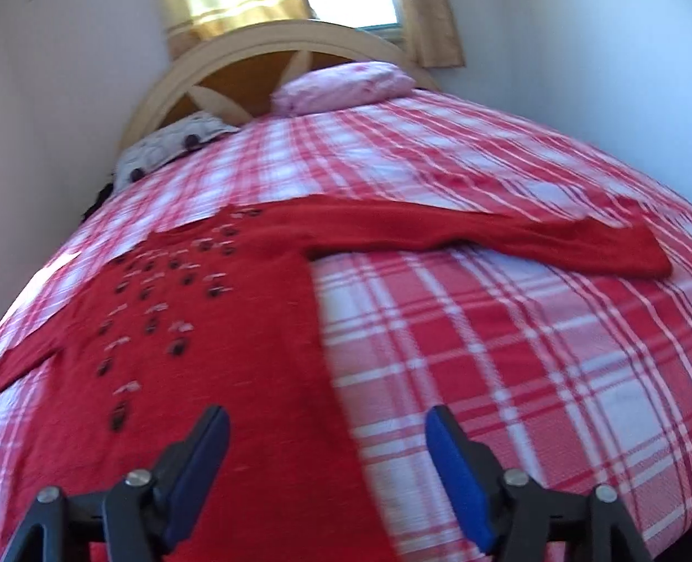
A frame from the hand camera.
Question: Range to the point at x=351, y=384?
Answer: Around 21.6 centimeters.

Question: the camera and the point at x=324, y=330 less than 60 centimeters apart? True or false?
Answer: True.

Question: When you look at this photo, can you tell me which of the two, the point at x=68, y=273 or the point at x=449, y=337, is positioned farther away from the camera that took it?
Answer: The point at x=68, y=273.

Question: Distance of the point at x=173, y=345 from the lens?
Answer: Around 28.8 centimeters.

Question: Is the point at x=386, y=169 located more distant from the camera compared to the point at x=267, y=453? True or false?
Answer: True.

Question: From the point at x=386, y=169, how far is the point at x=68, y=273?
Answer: Around 71.2 centimeters.

